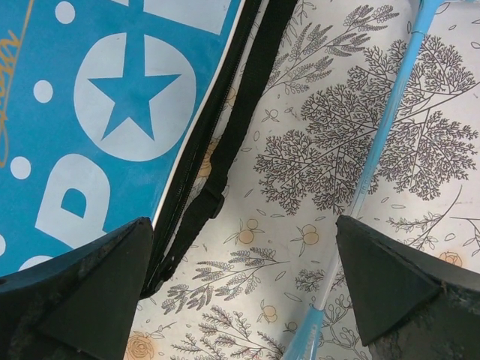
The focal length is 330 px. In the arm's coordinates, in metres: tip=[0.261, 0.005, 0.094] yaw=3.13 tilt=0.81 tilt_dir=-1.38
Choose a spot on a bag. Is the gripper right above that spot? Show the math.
Bag: pixel (66, 144)
Where the gripper would land: (271, 198)
Gap right in the image ≈ -0.160 m
Gap up in the image ≈ 0.041 m
Image right, in the arm's axes = (cos(yaw), sin(yaw)) = (cos(3.13), sin(3.13)) = (-1.000, 0.012)
Image up, in the arm's axes = (-sin(yaw), cos(yaw)) = (-0.012, -1.000)
Move = gap right × image right + gap up × image up = -0.160 × (-1.000, 0.012) + 0.041 × (-0.012, -1.000) = (0.160, -0.043) m
Goal = tip + move = (0.261, 0.005) + (0.160, -0.043) = (0.421, -0.038) m
Length of the move = √(0.160² + (-0.043)²) = 0.166 m
Lined up (within 0.02 m)? 0.166 ≥ 0.02, so no
